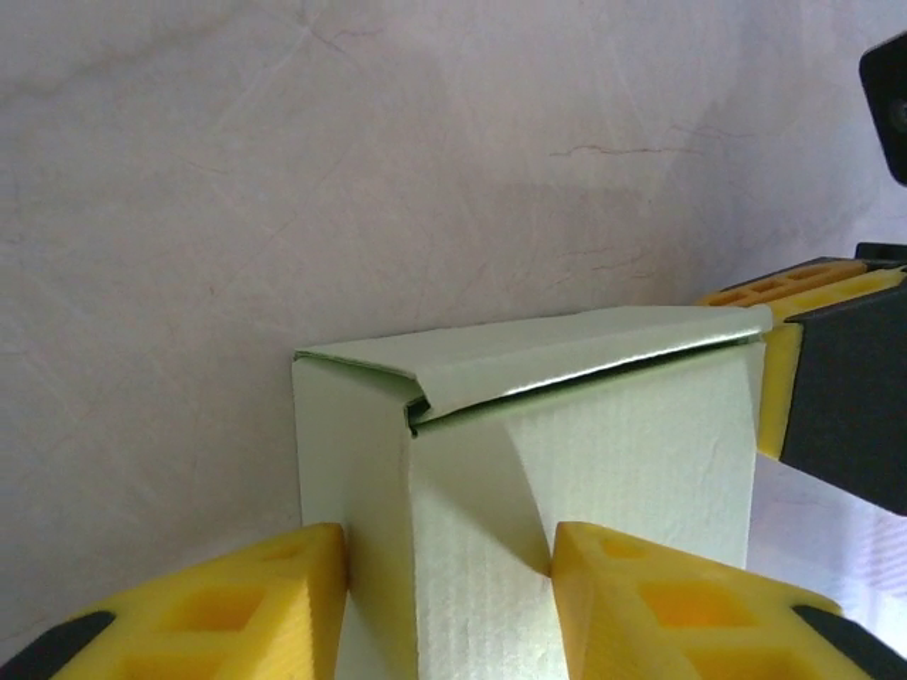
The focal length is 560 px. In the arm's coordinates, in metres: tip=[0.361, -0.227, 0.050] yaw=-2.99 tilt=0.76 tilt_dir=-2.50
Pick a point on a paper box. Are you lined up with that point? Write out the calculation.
Paper box: pixel (455, 442)
Spot straight below the gripper: (450, 552)
Gap right in the picture ≈ -0.005 m
Gap up in the picture ≈ 0.022 m
Picture right, in the arm's axes = (cos(yaw), sin(yaw)) = (cos(-2.99), sin(-2.99)) = (-0.989, -0.151)
Picture up, in the arm's axes = (-sin(yaw), cos(yaw)) = (0.151, -0.989)
Move = gap right × picture right + gap up × picture up = -0.005 × (-0.989, -0.151) + 0.022 × (0.151, -0.989) = (0.008, -0.021) m
Goal = tip + move = (0.361, -0.227) + (0.008, -0.021) = (0.369, -0.248) m
Distance to move = √(0.008² + (-0.021)²) = 0.022 m
Lined up (within 0.02 m)? 0.022 ≥ 0.02, so no
